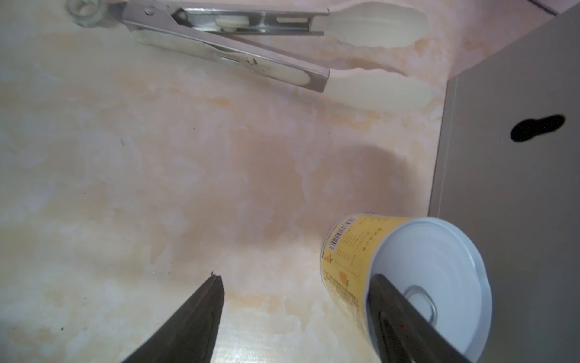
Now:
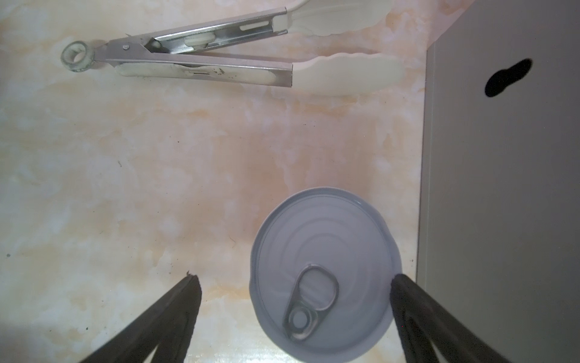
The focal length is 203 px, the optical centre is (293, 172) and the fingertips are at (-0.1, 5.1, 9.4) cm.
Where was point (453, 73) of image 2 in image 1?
[476, 110]
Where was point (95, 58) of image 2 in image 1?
[108, 16]
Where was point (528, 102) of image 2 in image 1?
[558, 156]
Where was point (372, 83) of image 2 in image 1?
[401, 105]
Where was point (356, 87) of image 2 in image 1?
[385, 105]
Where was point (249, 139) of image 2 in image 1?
[271, 139]
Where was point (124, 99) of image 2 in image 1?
[135, 69]
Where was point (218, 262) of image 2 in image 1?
[224, 266]
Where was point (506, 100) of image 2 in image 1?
[533, 147]
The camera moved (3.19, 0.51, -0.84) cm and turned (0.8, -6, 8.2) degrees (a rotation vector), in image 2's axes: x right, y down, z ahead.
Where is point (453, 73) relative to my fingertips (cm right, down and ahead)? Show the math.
Match in image 1: (476, 110)
Lens distortion: small
Without the rotation = (476, 110) rotated by (-0.8, 6, -8.2) degrees = (505, 77)
Shift in x = 505 − 453 = 52 px
Pixels from centre = 505 − 293 = 212 px
Depth = (focal length × move right − pixels from centre × move ahead) ÷ shift = (203 × 3.19 − 212 × (-0.84)) ÷ 52 = (647.57 − (-178.08)) ÷ 52 = 825.65 ÷ 52 = 15.9 cm
Right of the camera ≈ 12.6 cm
Down from the camera ≈ -7.2 cm
From the fingertips = (right, down, depth) − fingertips = (12.6, -7.2, 15.9) − (-0.1, 5.1, 9.4) = (12.7, -12.3, 6.5) cm
If I closed now, would that point be between the fingertips? no
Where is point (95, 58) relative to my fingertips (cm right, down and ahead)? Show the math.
Match in image 1: (108, 16)
Lens distortion: small
Without the rotation = (108, 16) rotated by (-0.8, 6, -8.2) degrees = (128, 57)
Shift in x = 128 − 95 = 33 px
Pixels from centre = 128 − 293 = -165 px
Depth = (focal length × move right − pixels from centre × move ahead) ÷ shift = (203 × 3.19 − (-165) × (-0.84)) ÷ 33 = (647.57 − 138.6) ÷ 33 = 508.97 ÷ 33 = 15.4 cm
Right of the camera ≈ -15.1 cm
Down from the camera ≈ -8.0 cm
From the fingertips = (right, down, depth) − fingertips = (-15.1, -8.0, 15.4) − (-0.1, 5.1, 9.4) = (-15.0, -13.1, 6.0) cm
If I closed now, would that point be between the fingertips? no
